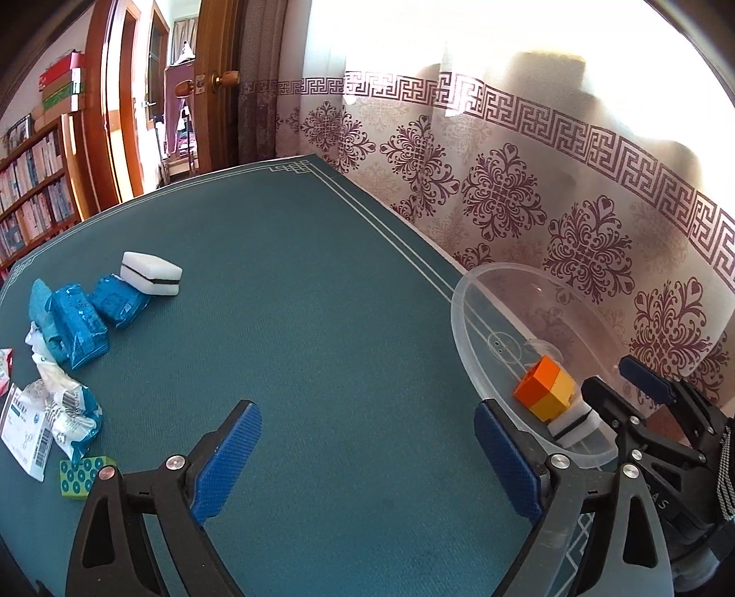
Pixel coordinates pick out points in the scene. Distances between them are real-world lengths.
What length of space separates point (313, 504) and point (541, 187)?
390 millimetres

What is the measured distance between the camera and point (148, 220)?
0.314m

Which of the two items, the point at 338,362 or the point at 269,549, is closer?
the point at 269,549

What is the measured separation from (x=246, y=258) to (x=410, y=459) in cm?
24.8

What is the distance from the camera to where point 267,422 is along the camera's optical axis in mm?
171

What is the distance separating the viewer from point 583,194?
0.697ft

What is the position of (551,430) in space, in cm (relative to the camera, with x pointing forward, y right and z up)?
(18.5, 14.9, -8.8)

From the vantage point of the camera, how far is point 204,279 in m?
0.249

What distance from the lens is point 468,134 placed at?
255mm

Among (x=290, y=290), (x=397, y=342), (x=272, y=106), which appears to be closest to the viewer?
(x=397, y=342)

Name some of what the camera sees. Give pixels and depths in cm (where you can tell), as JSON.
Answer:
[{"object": "clear plastic bowl", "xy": [464, 321]}, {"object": "orange-and-yellow block", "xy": [546, 388], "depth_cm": 17.8}, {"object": "green dotted block", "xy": [82, 473]}, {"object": "white wrapper", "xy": [51, 413]}, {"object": "patterned curtain", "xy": [505, 197], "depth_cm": 32.2}]

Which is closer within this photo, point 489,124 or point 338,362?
point 338,362

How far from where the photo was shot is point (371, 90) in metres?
0.347

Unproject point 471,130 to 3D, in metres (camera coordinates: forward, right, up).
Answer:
(0.254, 0.117, 0.220)

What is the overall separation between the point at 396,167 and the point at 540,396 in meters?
0.442

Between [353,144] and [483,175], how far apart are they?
23.9 cm

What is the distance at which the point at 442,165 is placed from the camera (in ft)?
0.941

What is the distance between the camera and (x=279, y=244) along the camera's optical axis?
11.78 inches
